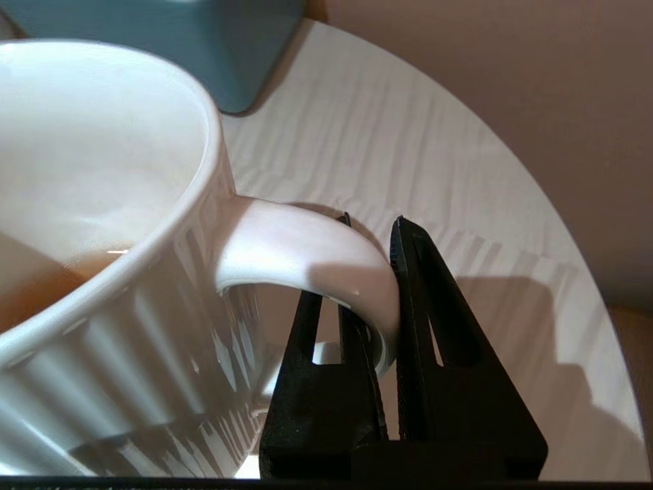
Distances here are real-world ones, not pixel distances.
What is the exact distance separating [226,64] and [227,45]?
0.01m

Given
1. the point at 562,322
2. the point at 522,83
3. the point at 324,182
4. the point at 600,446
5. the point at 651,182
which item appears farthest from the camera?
the point at 651,182

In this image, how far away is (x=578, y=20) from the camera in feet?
0.87

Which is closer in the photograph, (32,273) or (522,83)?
(32,273)

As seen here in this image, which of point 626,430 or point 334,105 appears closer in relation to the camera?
point 626,430

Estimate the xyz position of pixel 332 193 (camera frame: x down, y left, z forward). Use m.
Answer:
(-0.032, -0.004, 0.267)

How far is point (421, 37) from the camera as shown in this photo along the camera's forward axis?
0.32 meters

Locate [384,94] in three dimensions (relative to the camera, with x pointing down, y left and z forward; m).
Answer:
(-0.101, -0.039, 0.291)

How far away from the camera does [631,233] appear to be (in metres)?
0.45

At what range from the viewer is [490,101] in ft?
1.17

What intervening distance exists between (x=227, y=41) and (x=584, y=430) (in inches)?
10.67

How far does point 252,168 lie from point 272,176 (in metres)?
0.01

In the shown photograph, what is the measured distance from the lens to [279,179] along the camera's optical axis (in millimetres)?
275

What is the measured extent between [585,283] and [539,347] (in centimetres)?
4.4

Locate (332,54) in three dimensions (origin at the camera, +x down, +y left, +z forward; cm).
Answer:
(-13.6, -0.4, 30.9)

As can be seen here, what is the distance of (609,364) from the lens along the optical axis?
20.8 centimetres

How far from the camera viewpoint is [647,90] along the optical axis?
0.29 m

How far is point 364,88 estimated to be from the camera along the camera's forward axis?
0.29m

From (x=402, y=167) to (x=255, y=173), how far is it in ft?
0.30

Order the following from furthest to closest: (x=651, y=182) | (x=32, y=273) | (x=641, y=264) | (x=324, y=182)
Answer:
(x=641, y=264)
(x=651, y=182)
(x=324, y=182)
(x=32, y=273)

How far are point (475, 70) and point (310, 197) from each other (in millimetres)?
176

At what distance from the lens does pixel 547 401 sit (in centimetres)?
20.6

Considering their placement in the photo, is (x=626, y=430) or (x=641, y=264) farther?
(x=641, y=264)
